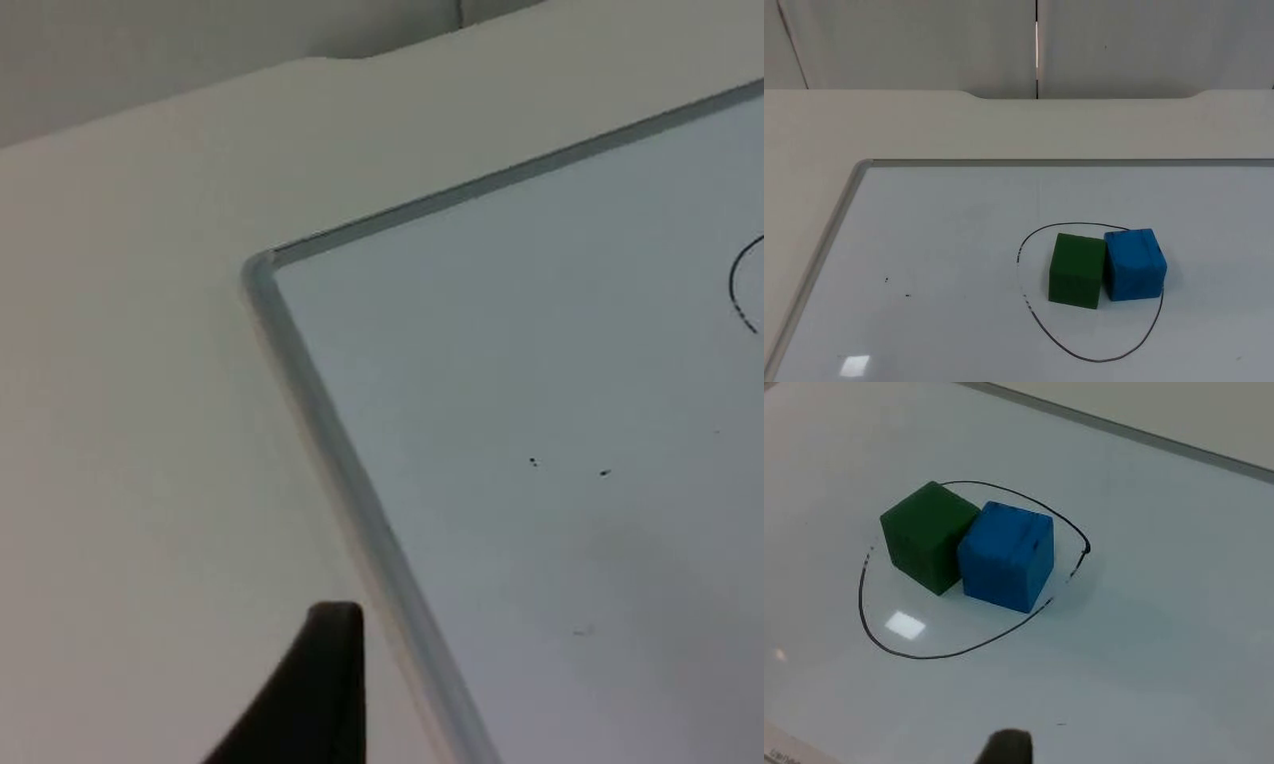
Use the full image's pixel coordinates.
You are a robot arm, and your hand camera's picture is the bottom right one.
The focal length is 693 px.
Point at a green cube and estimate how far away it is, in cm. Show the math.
Location: (930, 535)
Opposite edges: (904, 571), (955, 495)
Apparent size = sqrt((955 - 904)^2 + (571 - 495)^2) = 92 px
Actual size: about 6.5 cm
Distance from the camera = focal length * actual size / apparent size = 693 * 6.5 / 92 = 49.0 cm
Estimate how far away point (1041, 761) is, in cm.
40.3
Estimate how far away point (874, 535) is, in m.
0.525
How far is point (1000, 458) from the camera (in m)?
0.585
